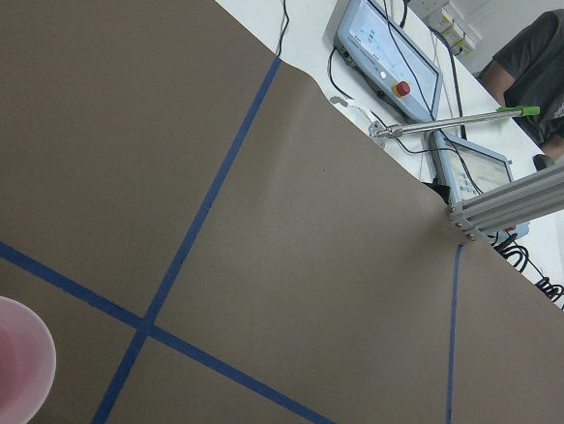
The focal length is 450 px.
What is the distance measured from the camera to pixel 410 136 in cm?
95.3

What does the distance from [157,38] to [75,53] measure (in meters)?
0.097

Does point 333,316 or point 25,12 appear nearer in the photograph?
point 25,12

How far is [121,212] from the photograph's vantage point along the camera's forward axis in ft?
1.291

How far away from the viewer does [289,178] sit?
1.761 feet

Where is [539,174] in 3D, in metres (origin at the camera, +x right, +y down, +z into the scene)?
(0.356, -0.051, 0.624)

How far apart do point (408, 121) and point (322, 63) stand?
9.46 inches

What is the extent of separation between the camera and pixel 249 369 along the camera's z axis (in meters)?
0.416

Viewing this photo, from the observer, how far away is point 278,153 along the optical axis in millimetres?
539

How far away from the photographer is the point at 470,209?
0.694m

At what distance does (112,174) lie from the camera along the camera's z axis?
0.401 metres

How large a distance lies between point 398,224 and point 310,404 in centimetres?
29.3

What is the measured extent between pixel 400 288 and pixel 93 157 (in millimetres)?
404

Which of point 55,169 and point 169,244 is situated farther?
point 169,244

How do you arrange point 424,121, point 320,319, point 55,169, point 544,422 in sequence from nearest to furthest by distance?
point 55,169
point 320,319
point 544,422
point 424,121

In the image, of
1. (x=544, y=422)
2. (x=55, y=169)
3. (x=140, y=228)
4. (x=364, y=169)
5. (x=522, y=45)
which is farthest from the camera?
(x=522, y=45)

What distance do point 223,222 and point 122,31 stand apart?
8.80 inches

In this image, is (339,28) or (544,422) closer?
(544,422)

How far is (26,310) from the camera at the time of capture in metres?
0.245

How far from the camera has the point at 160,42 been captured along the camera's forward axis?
488 millimetres

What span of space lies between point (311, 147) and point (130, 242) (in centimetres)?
28.0

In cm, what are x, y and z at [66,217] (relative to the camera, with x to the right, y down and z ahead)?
(-17.5, 0.4, 36.3)

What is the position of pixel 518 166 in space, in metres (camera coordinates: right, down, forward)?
(0.658, -0.128, 1.260)
